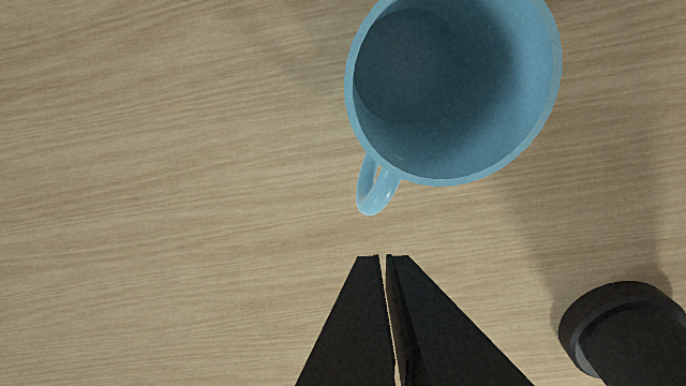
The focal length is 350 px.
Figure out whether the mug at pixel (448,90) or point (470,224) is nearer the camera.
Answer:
mug at pixel (448,90)
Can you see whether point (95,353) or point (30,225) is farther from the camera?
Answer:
point (95,353)
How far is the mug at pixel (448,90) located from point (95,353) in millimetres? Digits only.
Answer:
382
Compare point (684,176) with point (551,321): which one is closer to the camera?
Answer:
point (684,176)
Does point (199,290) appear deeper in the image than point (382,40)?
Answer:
Yes.
